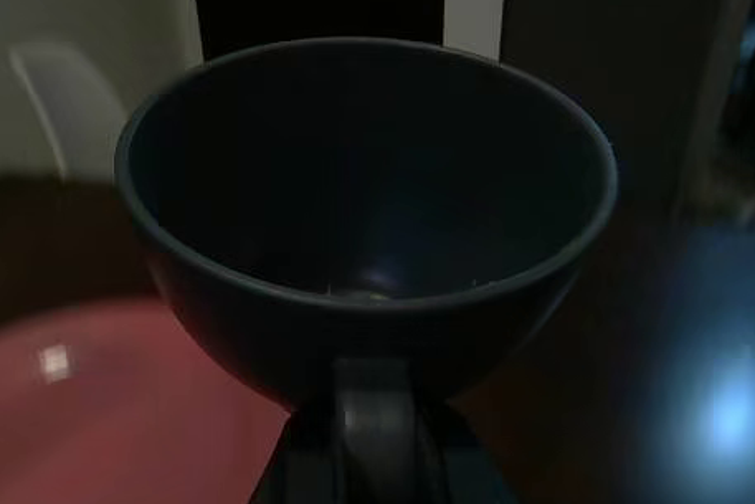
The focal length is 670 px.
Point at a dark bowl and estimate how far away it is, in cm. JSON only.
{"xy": [344, 195], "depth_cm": 16.7}
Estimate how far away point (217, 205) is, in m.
0.15
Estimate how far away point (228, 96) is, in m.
0.14
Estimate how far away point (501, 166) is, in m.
0.14
